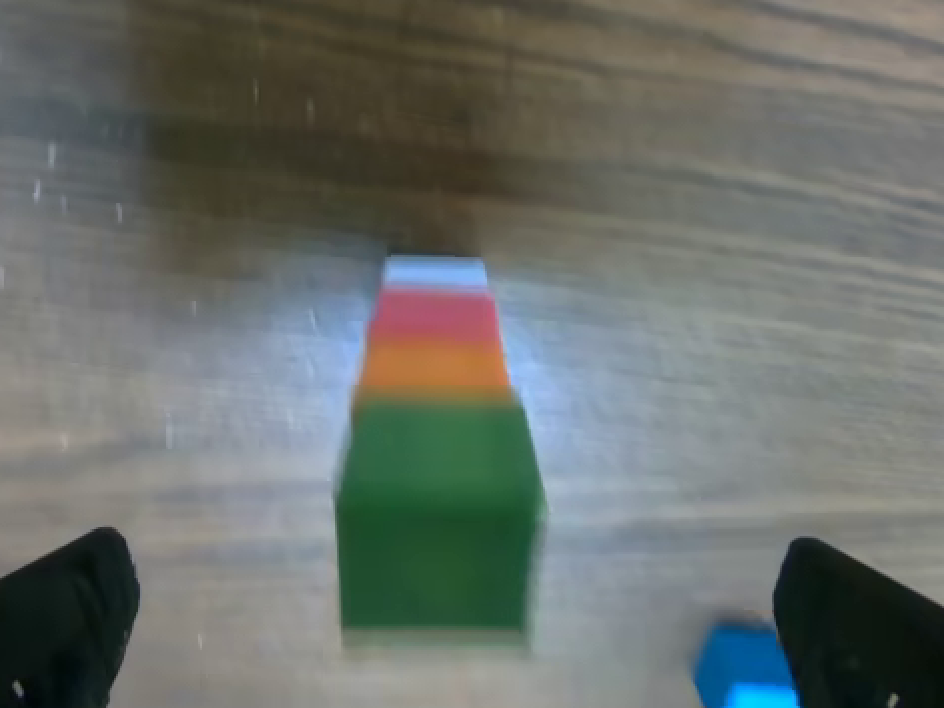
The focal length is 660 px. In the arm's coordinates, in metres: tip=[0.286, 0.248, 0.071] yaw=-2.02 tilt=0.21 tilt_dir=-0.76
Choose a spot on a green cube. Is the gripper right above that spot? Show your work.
Green cube: pixel (437, 512)
Going straight down, the gripper lands at: (458, 562)
Offset right in the image ≈ -0.002 m
Offset up in the image ≈ 0.017 m
Image right, in the arm's axes = (cos(yaw), sin(yaw)) = (cos(-2.02), sin(-2.02)) = (-0.434, -0.901)
Image up, in the arm's axes = (-sin(yaw), cos(yaw)) = (0.901, -0.434)
Move = offset right × image right + offset up × image up = -0.002 × (-0.434, -0.901) + 0.017 × (0.901, -0.434) = (0.016, -0.006) m
Target = tip + move = (0.286, 0.248) + (0.016, -0.006) = (0.302, 0.242) m
Distance to move = √(0.016² + (-0.006)²) = 0.017 m
Lined up (within 0.02 m)? 0.017 < 0.02, so yes
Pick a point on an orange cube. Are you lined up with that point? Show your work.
Orange cube: pixel (433, 368)
Going straight down, the gripper lands at: (458, 562)
Offset right in the image ≈ -0.003 m
Offset up in the image ≈ 0.023 m
Image right, in the arm's axes = (cos(yaw), sin(yaw)) = (cos(-2.02), sin(-2.02)) = (-0.434, -0.901)
Image up, in the arm's axes = (-sin(yaw), cos(yaw)) = (0.901, -0.434)
Move = offset right × image right + offset up × image up = -0.003 × (-0.434, -0.901) + 0.023 × (0.901, -0.434) = (0.022, -0.007) m
Target = tip + move = (0.286, 0.248) + (0.022, -0.007) = (0.308, 0.241) m
Distance to move = √(0.022² + (-0.007)²) = 0.023 m
Lined up (within 0.02 m)? 0.023 ≥ 0.02, so no
